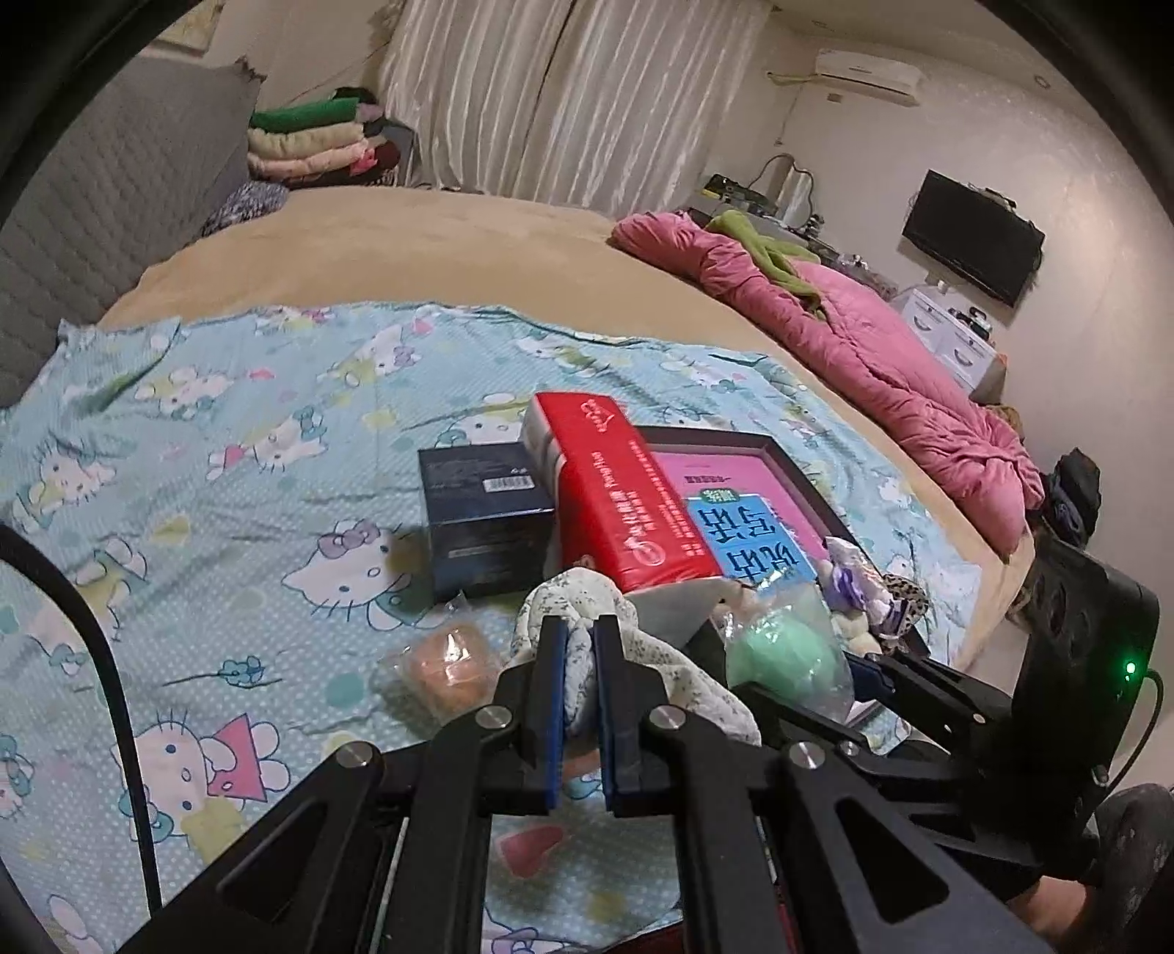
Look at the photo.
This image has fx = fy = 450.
Prompt: Which side edge, left or right, could the purple bow at (332, 544) reach only after the longer sideways trip?
Options: right | left
Response: right

Prompt: If the purple bow at (332, 544) were pushed to the right in the image, would it end up nearer the photo's centre?
Options: no | yes
Response: yes

